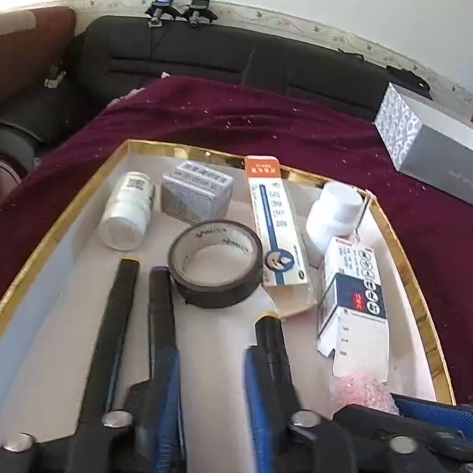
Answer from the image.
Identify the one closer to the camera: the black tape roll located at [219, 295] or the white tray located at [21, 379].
the white tray
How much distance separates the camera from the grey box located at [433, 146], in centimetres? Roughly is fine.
approximately 38 cm
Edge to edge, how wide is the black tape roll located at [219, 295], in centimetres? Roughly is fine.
approximately 5 cm
